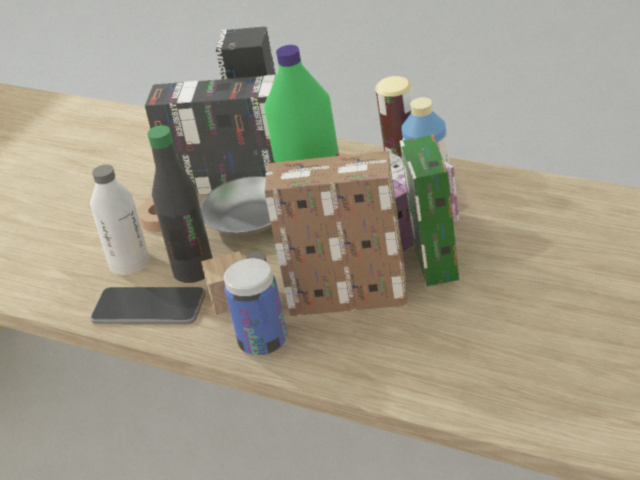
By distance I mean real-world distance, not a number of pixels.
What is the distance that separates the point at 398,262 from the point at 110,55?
225.8 centimetres

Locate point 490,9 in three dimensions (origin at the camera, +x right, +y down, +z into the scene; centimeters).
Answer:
(47.1, -63.6, 366.5)

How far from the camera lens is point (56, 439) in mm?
2530

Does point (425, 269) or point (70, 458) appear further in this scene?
point (70, 458)

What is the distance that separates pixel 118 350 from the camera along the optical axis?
177.8 cm

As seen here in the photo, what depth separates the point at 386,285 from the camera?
5.654 feet

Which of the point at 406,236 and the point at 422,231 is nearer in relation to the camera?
the point at 422,231

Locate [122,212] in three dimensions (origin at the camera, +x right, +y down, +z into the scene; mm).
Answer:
(-272, -38, 1830)

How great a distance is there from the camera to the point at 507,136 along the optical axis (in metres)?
3.143

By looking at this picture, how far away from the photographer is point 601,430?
1515 mm

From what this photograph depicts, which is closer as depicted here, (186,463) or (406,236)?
(406,236)

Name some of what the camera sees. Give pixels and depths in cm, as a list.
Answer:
- phone [148, 305]: 181.0 cm

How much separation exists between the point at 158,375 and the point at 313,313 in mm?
950

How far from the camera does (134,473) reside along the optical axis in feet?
7.964

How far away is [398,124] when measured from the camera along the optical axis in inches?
76.80

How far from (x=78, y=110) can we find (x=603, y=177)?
1243 mm

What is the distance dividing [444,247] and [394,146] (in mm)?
289

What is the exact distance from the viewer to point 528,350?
5.380 feet
